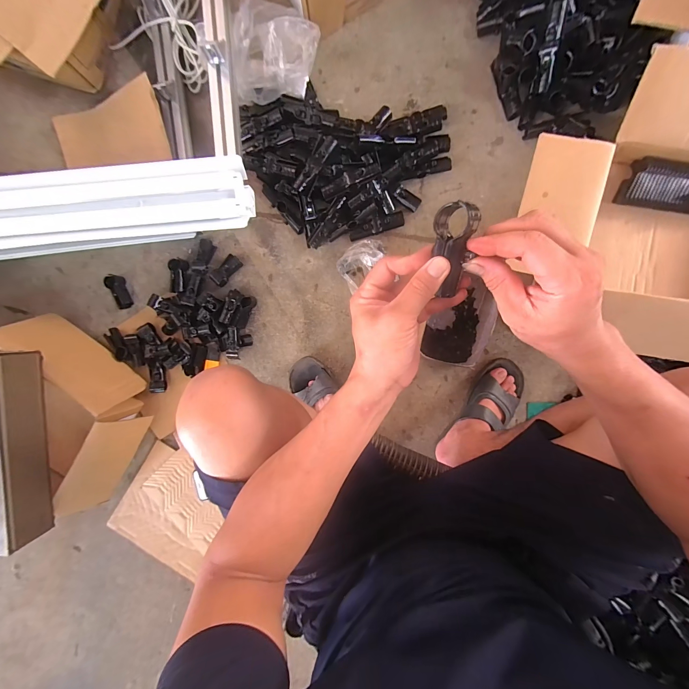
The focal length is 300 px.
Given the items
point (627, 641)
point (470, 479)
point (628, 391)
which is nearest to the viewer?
point (628, 391)

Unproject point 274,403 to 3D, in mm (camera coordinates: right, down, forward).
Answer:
(-86, 72, 370)

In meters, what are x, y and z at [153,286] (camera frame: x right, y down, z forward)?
(-0.482, -0.146, 0.762)

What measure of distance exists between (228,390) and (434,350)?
487mm

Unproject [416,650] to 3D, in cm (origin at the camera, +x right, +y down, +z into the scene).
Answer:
(5.3, 22.6, 22.3)

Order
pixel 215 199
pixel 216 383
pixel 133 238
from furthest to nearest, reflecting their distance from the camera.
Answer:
pixel 133 238, pixel 215 199, pixel 216 383

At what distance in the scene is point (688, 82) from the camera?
52.3 cm

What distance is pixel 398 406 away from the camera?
0.736 meters

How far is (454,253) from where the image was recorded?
0.269m

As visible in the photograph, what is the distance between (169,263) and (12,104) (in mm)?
625

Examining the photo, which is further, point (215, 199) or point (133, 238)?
point (133, 238)

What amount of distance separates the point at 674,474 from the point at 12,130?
1410 mm

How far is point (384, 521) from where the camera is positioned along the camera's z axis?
1.389ft

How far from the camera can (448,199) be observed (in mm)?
714

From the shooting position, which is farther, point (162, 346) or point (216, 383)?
point (162, 346)

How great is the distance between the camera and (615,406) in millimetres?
274

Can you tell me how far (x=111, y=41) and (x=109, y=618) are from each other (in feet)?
5.055

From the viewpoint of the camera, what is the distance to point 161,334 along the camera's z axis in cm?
74.3

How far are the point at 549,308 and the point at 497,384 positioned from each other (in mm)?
488

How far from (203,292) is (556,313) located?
28.40 inches

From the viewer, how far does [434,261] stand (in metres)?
0.267

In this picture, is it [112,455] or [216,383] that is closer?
[216,383]

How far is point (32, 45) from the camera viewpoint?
2.163ft
